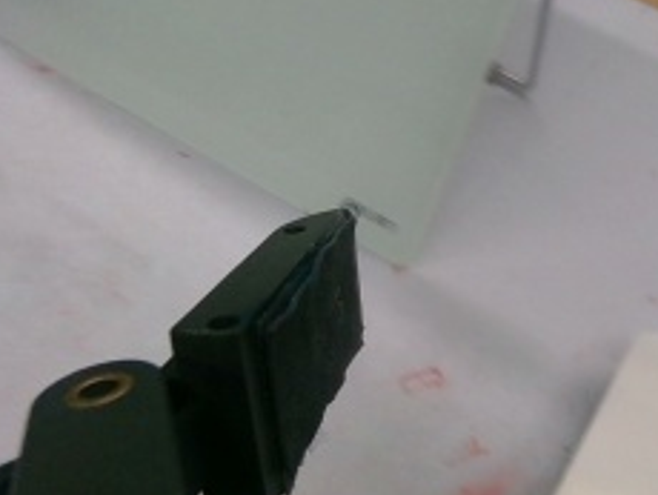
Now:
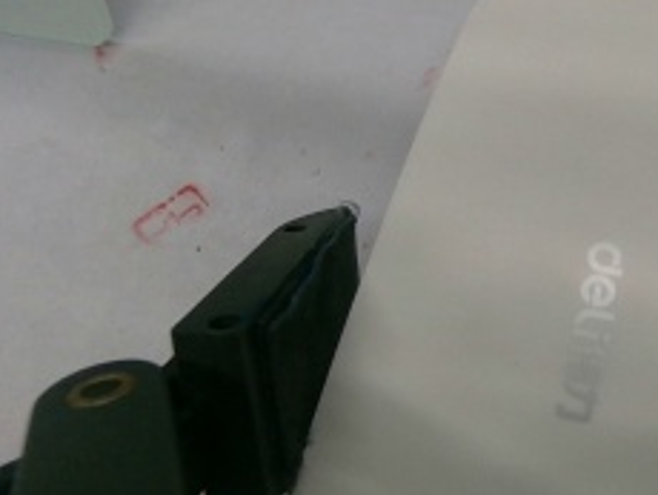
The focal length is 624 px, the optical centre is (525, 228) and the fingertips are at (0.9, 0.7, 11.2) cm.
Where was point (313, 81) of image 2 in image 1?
[515, 333]
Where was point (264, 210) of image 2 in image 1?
[474, 398]
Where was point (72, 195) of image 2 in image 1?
[368, 349]
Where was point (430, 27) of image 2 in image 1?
[584, 326]
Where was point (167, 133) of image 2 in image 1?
[427, 332]
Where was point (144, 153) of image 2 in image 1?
[412, 339]
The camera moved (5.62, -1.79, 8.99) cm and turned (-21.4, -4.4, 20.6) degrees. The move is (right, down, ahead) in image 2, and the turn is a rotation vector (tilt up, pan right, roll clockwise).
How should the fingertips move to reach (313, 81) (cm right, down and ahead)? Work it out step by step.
Same point in image 1: (515, 333)
Lens distortion: small
Corrected for the turn = (515, 333) rotated by (21.4, 4.4, -20.6) degrees = (558, 90)
Shift in x = 558 − 313 = 245 px
Pixels from centre = 558 − 525 = 33 px
Depth = (focal length × move right − pixels from centre × move ahead) ÷ shift = (624 × 5.62 − 33 × 8.99) ÷ 245 = (3506.88 − 296.67) ÷ 245 = 3210.21 ÷ 245 = 13.1 cm
Right of the camera = (x − centre x) × depth ÷ focal length = (313 − 525) × 13.1 ÷ 624 = -4.5 cm
Down from the camera = (y − centre y) × depth ÷ focal length = (81 − 228) × 13.1 ÷ 624 = -3.1 cm
Offset = (right, down, depth) − fingertips = (-4.5, -3.1, 13.1) − (0.9, 0.7, 11.2) = (-5.4, -3.8, 1.9) cm
Between the fingers? no
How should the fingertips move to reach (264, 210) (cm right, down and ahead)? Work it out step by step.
Same point in image 1: (474, 398)
Lens distortion: small
Corrected for the turn = (474, 398) rotated by (21.4, 4.4, -20.6) degrees = (542, 164)
Shift in x = 542 − 264 = 278 px
Pixels from centre = 542 − 525 = 17 px
Depth = (focal length × move right − pixels from centre × move ahead) ÷ shift = (624 × 5.62 − 17 × 8.99) ÷ 278 = (3506.88 − 152.83) ÷ 278 = 3354.05 ÷ 278 = 12.1 cm
Right of the camera = (x − centre x) × depth ÷ focal length = (264 − 525) × 12.1 ÷ 624 = -5.1 cm
Down from the camera = (y − centre y) × depth ÷ focal length = (210 − 228) × 12.1 ÷ 624 = -0.3 cm
Offset = (right, down, depth) − fingertips = (-5.1, -0.3, 12.1) − (0.9, 0.7, 11.2) = (-6.0, -1.0, 0.9) cm
Between the fingers? no
